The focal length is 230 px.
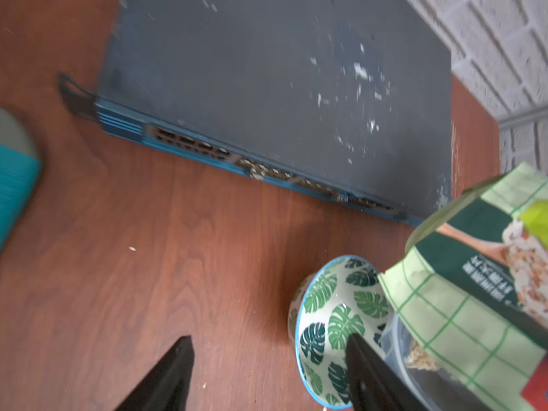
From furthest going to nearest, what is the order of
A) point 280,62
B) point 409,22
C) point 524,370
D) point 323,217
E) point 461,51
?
point 461,51
point 409,22
point 323,217
point 280,62
point 524,370

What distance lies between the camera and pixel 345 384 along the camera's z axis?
0.702 feet

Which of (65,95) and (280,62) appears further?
(280,62)

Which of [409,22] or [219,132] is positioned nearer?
[219,132]

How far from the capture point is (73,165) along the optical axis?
160mm

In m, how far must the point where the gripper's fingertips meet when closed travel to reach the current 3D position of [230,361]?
0.14

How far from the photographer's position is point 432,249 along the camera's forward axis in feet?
0.59

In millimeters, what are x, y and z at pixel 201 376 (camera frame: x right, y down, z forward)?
(-61, 135, 190)

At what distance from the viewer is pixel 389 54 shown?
29.6 cm

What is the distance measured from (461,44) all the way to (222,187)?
0.58 metres

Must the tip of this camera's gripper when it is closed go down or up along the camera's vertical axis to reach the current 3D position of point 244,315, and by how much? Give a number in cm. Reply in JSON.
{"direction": "down", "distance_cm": 4.4}

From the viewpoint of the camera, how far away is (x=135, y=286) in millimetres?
172

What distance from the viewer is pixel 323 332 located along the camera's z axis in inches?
9.27

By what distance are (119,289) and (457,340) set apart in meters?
0.24

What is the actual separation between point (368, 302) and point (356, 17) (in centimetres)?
29.8

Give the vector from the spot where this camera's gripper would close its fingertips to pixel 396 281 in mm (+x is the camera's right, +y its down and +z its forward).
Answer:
(95, 2, 84)

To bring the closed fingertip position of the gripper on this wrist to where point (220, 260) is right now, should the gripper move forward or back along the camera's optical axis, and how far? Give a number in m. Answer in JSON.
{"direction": "forward", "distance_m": 0.113}

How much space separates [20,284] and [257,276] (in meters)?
0.17

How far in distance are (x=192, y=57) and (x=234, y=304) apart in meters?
0.19

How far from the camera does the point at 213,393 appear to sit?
0.19 metres

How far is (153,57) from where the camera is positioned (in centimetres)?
15.4

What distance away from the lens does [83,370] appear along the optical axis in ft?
0.50

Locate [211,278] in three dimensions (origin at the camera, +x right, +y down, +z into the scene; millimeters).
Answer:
(-56, 61, 202)

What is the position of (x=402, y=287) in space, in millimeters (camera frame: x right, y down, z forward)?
(98, 59, 176)

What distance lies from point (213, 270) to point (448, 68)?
0.46 metres

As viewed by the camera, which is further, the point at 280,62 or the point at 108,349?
the point at 280,62

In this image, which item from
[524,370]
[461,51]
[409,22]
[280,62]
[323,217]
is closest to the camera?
[524,370]
